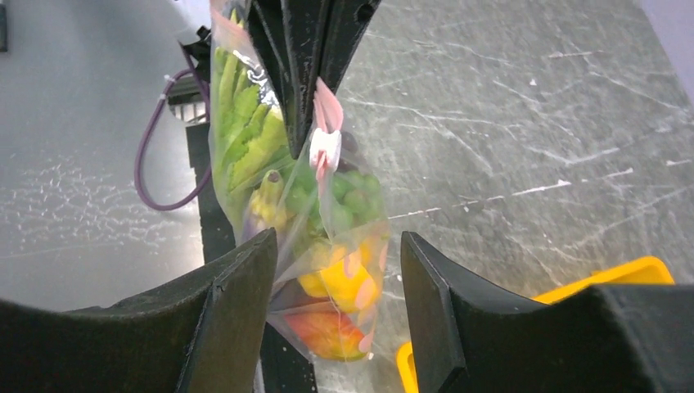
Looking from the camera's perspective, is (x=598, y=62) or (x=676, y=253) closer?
(x=676, y=253)

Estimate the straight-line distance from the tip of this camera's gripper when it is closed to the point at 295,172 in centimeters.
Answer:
6.7

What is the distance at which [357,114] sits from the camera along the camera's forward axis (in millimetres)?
552

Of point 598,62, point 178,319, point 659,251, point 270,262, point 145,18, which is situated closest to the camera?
point 178,319

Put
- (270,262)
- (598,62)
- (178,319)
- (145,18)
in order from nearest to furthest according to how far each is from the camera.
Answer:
(178,319) → (270,262) → (145,18) → (598,62)

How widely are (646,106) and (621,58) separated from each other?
0.096 metres

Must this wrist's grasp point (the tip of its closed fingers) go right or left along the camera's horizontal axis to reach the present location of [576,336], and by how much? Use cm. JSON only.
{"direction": "right", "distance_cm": 3.0}

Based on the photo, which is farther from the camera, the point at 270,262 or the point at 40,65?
the point at 40,65

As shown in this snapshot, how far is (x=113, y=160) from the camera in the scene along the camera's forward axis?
0.500 meters

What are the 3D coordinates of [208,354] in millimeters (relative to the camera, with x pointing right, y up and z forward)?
(-32, -35, 78)

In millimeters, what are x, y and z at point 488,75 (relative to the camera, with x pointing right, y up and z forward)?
(225, 198, 589)

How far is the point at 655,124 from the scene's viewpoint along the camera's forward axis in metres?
0.587

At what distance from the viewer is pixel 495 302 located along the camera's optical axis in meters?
0.073

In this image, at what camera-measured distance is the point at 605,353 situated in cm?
3.4

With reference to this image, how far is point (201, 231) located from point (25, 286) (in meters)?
0.224

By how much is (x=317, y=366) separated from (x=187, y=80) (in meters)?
0.447

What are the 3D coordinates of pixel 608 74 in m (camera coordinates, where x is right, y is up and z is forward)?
(0.442, 0.209, 0.609)

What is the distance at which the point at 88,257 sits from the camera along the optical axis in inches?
18.19

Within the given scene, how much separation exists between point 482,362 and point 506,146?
0.551 meters

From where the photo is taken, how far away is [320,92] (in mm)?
167

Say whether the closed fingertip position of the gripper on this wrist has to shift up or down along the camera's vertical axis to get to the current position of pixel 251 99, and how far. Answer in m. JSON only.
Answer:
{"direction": "up", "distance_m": 0.078}

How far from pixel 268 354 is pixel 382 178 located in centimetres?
28.1

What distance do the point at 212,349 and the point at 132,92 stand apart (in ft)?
1.881

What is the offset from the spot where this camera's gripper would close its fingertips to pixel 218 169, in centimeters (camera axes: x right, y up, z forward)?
(-8.7, 3.6, 9.6)

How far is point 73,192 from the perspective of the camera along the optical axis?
48.4cm

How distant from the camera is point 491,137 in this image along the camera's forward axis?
21.95 inches

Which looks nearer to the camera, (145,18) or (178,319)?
(178,319)
